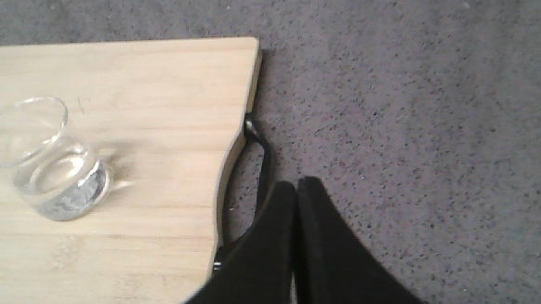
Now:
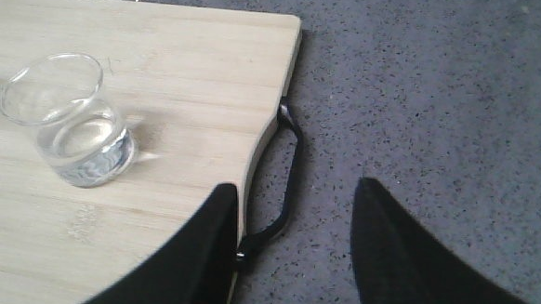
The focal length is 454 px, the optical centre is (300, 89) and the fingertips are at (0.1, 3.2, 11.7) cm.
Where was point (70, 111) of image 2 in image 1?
[40, 150]
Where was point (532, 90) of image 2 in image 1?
[478, 78]
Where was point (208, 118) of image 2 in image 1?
[177, 141]
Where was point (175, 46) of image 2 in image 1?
[141, 79]
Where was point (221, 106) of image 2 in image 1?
[189, 129]
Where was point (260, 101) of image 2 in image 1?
[225, 120]
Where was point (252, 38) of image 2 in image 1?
[214, 63]
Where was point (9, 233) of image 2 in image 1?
out of view
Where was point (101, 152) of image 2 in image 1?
[77, 185]
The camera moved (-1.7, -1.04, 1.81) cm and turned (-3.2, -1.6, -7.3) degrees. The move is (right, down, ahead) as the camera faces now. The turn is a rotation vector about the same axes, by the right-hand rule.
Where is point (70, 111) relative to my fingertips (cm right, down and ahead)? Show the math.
In image 1: (40, 150)
Lens distortion: small
Corrected for the turn = (40, 150) rotated by (3.2, 1.6, 7.3) degrees = (54, 92)
Parallax in y = 92 - 111 = -19 px
Pixels from centre = 92 - 89 = 3 px
Depth = (focal length * move down - pixels from centre * move ahead) / parallax = (454 * (-1.04) - 3 * 1.81) / (-19) = (-472.16 - 5.43) / (-19) = -477.59 / (-19) = 25.1 cm
Right of the camera = (x - centre x) * depth / focal length = (70 - 300) * 25.1 / 454 = -12.7 cm
Down from the camera = (y - centre y) * depth / focal length = (111 - 89) * 25.1 / 454 = 1.2 cm
From the fingertips = (right, down, depth) - fingertips = (-12.7, 1.2, 25.1) - (0.1, 3.2, 11.7) = (-12.8, -2.0, 13.4) cm
Is that point where the fingertips would close? no
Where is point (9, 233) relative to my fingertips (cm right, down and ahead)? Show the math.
In image 1: out of view, so can't triangulate
Depth ~ 23.6 cm
Right of the camera ~ -15.0 cm
Down from the camera ~ 7.4 cm
From the fingertips = (right, down, depth) - fingertips = (-15.0, 7.4, 23.6) - (0.1, 3.2, 11.7) = (-15.1, 4.2, 11.9) cm
Is that point where the fingertips would close? no
